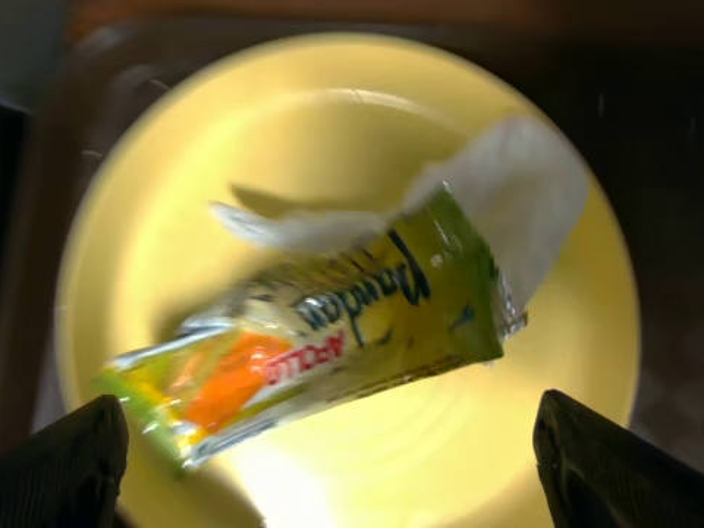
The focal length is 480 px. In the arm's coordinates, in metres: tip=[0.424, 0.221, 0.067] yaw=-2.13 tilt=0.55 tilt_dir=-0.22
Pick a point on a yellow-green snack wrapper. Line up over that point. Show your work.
Yellow-green snack wrapper: at (349, 323)
Spot straight below the gripper: (353, 394)
Gap right in the picture ≈ 0.000 m
Gap up in the picture ≈ 0.021 m
Picture right, in the arm's axes = (cos(yaw), sin(yaw)) = (cos(-2.13), sin(-2.13)) = (-0.531, -0.848)
Picture up, in the arm's axes = (-sin(yaw), cos(yaw)) = (0.848, -0.531)
Move = gap right × picture right + gap up × picture up = 0.000 × (-0.531, -0.848) + 0.021 × (0.848, -0.531) = (0.018, -0.011) m
New position = tip + move = (0.424, 0.221) + (0.018, -0.011) = (0.442, 0.210) m
Length of the move = √(0.018² + (-0.011)²) = 0.021 m
Lined up already (within 0.02 m)? 0.021 ≥ 0.02, so no
